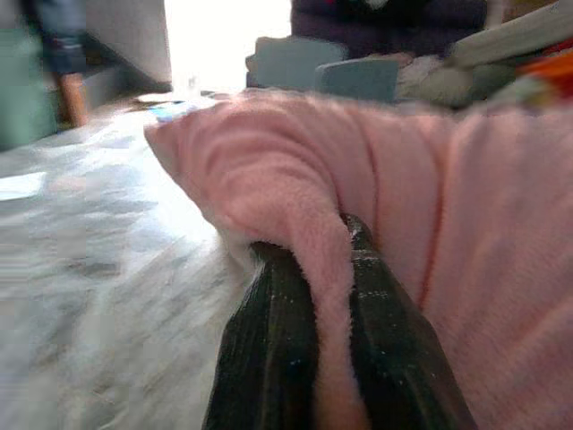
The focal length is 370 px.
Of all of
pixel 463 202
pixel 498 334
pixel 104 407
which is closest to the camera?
pixel 498 334

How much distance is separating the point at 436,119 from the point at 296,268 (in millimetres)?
91

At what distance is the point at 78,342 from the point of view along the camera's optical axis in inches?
34.44

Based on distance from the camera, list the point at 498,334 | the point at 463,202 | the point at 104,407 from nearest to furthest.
the point at 498,334, the point at 463,202, the point at 104,407

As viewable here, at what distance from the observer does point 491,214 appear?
0.318 ft

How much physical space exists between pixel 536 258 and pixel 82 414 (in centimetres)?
94.9

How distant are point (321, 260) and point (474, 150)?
0.248ft

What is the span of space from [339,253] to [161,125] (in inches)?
4.74

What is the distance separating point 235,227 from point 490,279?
61 millimetres

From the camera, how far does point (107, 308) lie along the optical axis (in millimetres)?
952

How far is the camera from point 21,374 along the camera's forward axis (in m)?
0.818

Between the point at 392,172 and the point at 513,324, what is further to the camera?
the point at 392,172

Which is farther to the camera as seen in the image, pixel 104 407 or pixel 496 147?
pixel 104 407

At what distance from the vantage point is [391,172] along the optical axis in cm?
11.0

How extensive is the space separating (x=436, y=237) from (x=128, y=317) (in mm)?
992

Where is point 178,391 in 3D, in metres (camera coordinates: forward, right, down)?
(0.813, -0.251, 0.393)

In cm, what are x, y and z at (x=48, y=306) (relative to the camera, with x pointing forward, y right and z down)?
(94.3, -63.2, 23.4)

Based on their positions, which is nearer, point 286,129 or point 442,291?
point 442,291

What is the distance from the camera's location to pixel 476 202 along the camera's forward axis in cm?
10.1

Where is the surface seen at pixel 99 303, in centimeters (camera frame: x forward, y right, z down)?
(96.6, -51.0, 23.0)

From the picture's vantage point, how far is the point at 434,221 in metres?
0.100

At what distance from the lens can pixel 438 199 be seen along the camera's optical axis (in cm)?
10.5

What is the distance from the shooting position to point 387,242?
0.096 m
